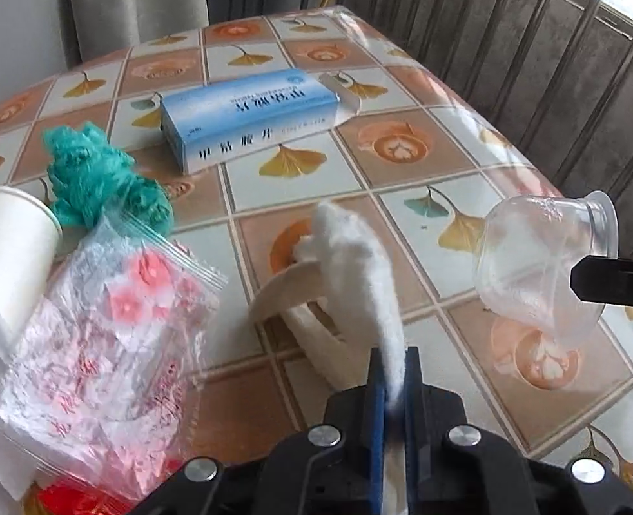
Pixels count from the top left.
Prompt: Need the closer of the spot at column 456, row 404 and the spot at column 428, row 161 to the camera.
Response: the spot at column 456, row 404

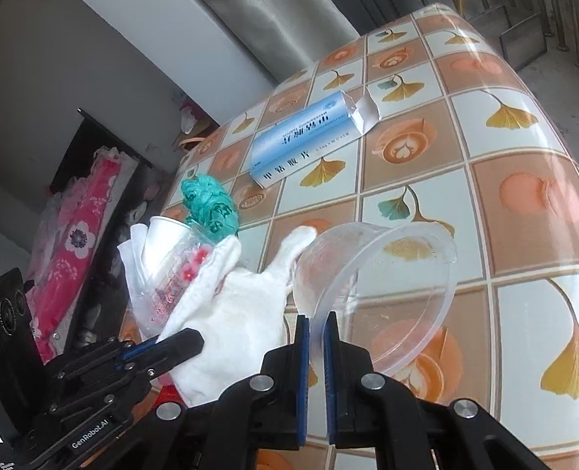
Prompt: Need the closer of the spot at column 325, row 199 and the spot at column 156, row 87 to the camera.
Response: the spot at column 325, row 199

